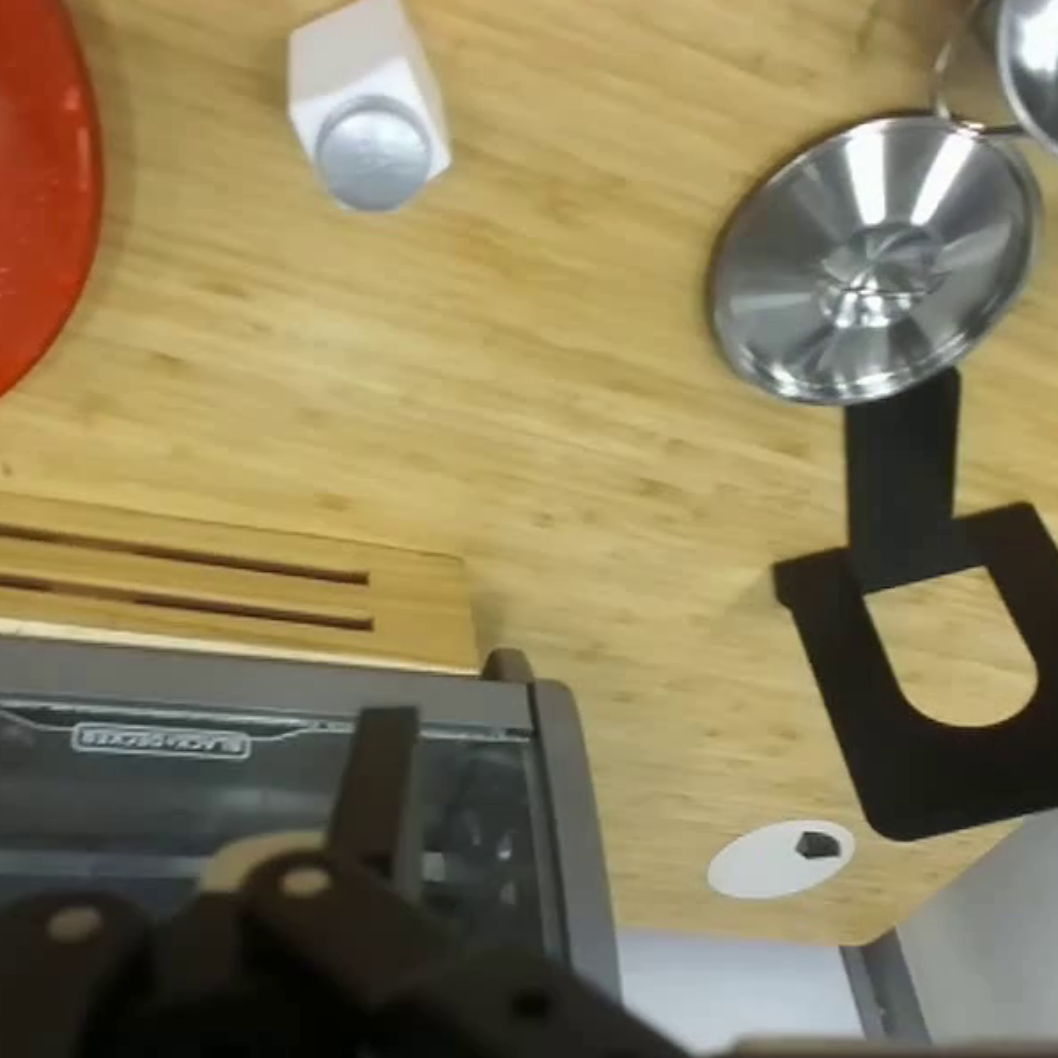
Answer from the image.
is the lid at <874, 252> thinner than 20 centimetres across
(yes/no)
Yes.
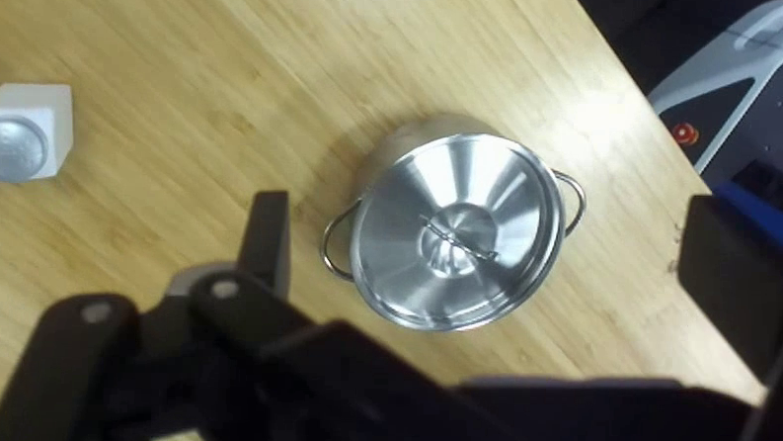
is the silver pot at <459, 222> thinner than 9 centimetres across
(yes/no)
No.
